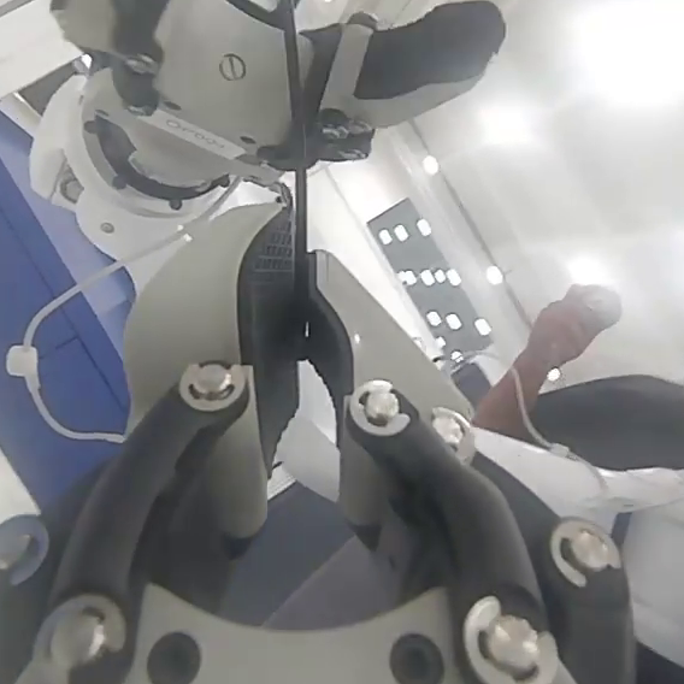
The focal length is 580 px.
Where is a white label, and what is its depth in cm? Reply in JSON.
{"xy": [172, 124], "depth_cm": 18.6}
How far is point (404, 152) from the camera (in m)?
7.622
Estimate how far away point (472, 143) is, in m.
6.909
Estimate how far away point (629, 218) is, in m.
5.417
